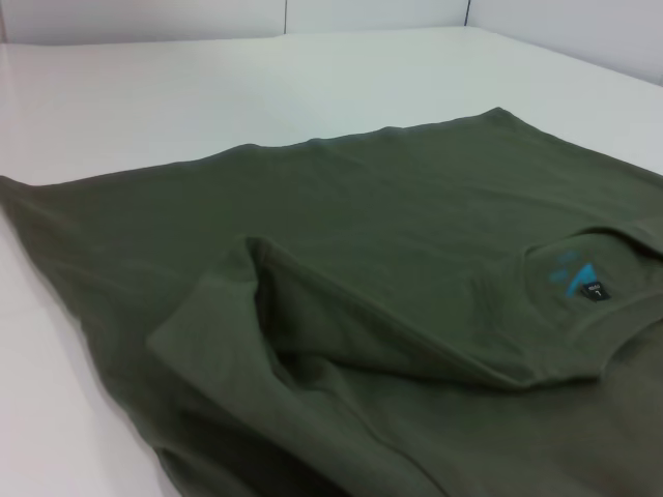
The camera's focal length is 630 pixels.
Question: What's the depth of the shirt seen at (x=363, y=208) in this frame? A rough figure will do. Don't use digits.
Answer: forty-seven centimetres

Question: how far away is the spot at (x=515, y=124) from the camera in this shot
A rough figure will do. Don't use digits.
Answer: sixty-seven centimetres

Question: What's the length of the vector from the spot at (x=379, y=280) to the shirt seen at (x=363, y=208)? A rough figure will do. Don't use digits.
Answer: ten centimetres

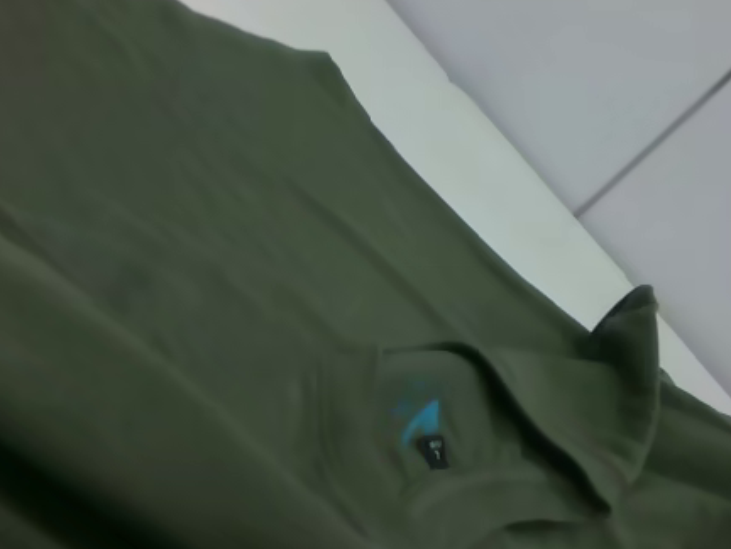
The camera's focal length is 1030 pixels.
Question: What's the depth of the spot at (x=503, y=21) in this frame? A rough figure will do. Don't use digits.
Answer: one hundred one centimetres

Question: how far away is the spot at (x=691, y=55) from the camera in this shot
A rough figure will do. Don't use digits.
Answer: ninety-two centimetres

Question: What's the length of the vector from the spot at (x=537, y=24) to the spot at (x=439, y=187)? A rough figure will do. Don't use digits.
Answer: thirty-six centimetres

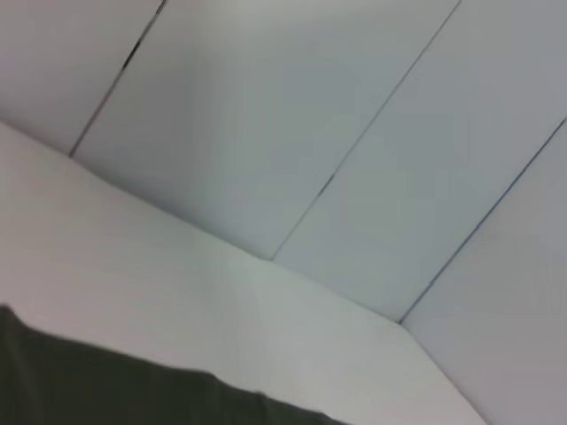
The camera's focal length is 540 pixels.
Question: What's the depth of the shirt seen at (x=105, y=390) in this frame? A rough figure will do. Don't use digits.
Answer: forty-two centimetres

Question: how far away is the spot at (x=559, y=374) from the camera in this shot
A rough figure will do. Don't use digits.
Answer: ninety-two centimetres

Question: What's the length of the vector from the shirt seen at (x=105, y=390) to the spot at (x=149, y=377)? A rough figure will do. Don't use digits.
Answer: five centimetres

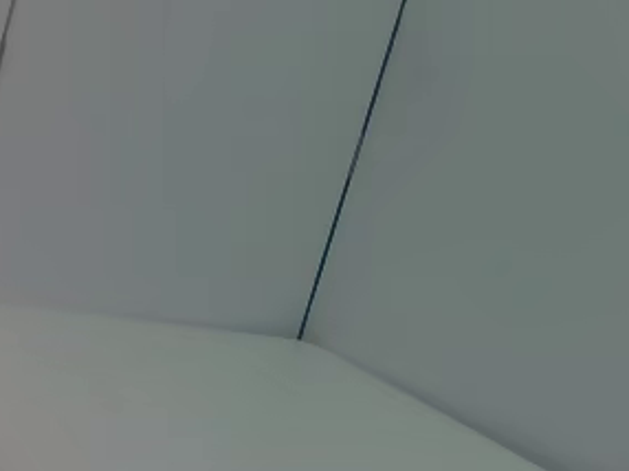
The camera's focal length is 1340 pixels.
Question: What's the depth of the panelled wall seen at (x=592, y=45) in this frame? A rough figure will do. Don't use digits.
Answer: one hundred ten centimetres

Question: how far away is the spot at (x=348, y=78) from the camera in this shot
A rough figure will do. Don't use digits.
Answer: one hundred twenty-three centimetres

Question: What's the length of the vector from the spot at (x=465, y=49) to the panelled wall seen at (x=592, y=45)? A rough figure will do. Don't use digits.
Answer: thirteen centimetres

